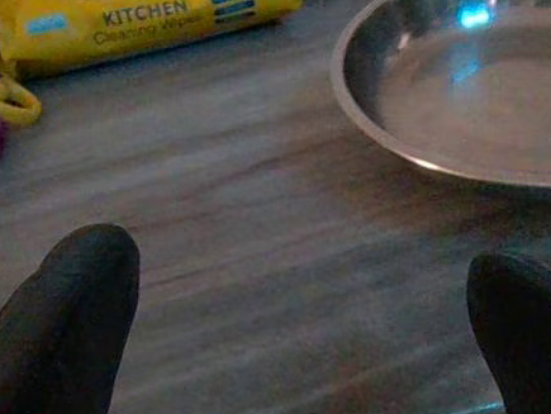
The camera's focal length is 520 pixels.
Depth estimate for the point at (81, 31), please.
14.5 inches
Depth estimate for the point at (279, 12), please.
16.3 inches
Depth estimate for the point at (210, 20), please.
15.5 inches
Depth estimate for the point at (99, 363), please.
3.1 inches
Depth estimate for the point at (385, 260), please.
7.3 inches
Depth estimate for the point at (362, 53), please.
9.9 inches
